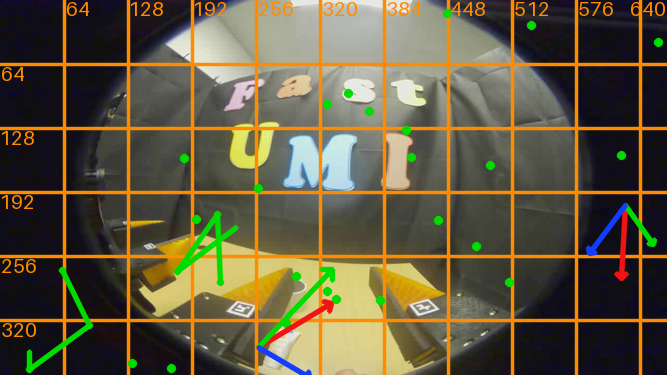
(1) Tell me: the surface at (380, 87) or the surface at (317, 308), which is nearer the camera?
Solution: Of the two, the surface at (380, 87) and the surface at (317, 308), the one nearest the camera is the surface at (317, 308).
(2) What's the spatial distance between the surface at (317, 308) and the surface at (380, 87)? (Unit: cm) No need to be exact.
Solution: A straight line from the surface at (317, 308) to the surface at (380, 87) would be 122 centimeters long.
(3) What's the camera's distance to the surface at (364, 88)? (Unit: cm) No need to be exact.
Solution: In this image, the depth of the surface at (364, 88) is roughly 81 centimeters.
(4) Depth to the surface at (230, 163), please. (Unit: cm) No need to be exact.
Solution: The camera sees the surface at (230, 163) at a depth of 78 centimeters.
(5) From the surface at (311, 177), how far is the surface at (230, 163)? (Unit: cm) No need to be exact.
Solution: The estimated distance from the surface at (230, 163) to the surface at (311, 177) is 48 centimeters.
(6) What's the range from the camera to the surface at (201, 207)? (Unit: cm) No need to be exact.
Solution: The surface at (201, 207) lies at roughly 75 centimeters from the camera.
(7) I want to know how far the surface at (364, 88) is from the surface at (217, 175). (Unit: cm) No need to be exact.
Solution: The surface at (217, 175) lies at a distance from the surface at (364, 88) of about 103 centimeters.
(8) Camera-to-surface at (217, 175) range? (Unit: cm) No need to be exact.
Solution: From the viewpoint of this photo, the surface at (217, 175) is 77 centimeters away.
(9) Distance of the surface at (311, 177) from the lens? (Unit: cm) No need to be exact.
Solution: The estimated depth of the surface at (311, 177) from the camera is 76 centimeters.
